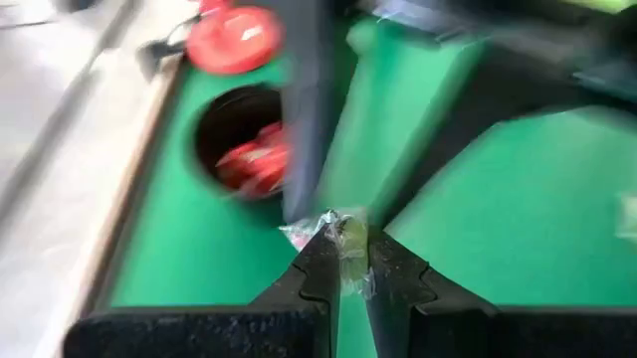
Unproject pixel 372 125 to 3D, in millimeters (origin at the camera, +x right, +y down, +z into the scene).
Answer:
(76, -84, 480)

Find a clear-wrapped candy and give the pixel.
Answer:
[347,239]

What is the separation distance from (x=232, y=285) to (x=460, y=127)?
334mm

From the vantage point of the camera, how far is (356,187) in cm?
42.7

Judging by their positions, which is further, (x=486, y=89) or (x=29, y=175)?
(x=29, y=175)

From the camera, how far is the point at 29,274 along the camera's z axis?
1.21 m

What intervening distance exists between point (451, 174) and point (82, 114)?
186.9cm

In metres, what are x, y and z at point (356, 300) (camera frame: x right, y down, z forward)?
(0.039, 0.131, 0.355)

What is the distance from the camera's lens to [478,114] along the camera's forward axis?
8.8 centimetres

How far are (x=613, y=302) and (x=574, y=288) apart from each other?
39 mm

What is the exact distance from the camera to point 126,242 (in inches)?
15.34

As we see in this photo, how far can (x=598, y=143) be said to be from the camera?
0.46 metres

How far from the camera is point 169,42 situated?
53.5cm

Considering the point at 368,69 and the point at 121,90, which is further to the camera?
the point at 121,90

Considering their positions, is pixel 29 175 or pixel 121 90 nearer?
pixel 29 175

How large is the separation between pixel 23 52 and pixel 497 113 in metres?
2.67

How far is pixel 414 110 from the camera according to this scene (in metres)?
0.49

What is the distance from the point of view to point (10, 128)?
62.73 inches
